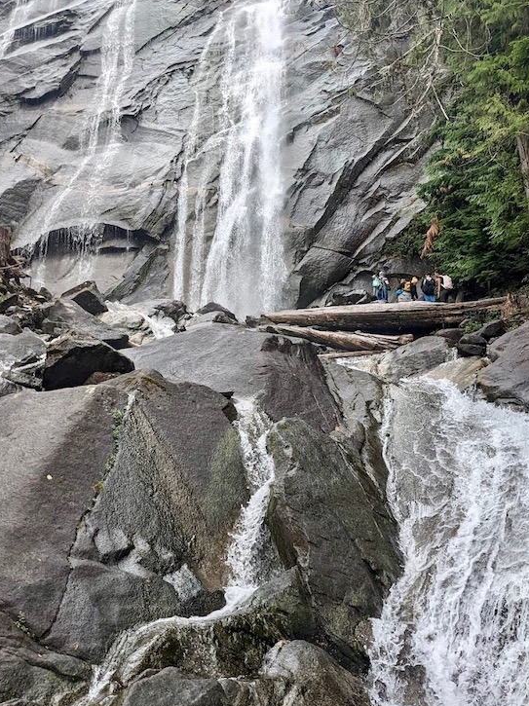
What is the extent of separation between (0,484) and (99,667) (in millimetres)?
2199

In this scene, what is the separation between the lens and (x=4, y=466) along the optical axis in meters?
6.67

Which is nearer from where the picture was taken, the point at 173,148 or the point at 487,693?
the point at 487,693

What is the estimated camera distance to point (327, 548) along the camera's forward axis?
6778 mm

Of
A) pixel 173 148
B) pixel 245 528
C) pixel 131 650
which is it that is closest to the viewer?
pixel 131 650

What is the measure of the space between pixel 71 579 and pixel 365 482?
13.2 ft

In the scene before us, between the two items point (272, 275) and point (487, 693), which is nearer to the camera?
point (487, 693)

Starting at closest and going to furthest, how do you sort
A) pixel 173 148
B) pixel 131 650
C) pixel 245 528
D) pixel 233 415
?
pixel 131 650 → pixel 245 528 → pixel 233 415 → pixel 173 148

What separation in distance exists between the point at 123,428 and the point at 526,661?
4.96m

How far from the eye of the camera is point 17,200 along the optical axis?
82.5ft

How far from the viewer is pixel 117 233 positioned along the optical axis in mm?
23960

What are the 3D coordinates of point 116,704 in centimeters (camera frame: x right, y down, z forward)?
(-110, 261, 469)

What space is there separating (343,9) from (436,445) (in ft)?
46.4

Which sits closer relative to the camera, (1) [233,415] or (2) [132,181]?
(1) [233,415]

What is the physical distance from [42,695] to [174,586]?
5.37 ft

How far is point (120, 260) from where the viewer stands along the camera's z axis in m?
23.8

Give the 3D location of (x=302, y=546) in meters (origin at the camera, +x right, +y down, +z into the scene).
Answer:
(0.41, 2.07, 6.68)

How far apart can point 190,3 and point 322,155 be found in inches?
615

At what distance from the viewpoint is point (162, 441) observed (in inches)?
298

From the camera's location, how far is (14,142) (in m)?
27.9

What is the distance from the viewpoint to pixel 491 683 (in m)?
6.04

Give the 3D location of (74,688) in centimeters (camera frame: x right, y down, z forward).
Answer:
(-151, 268, 504)

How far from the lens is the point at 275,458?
7.76 meters
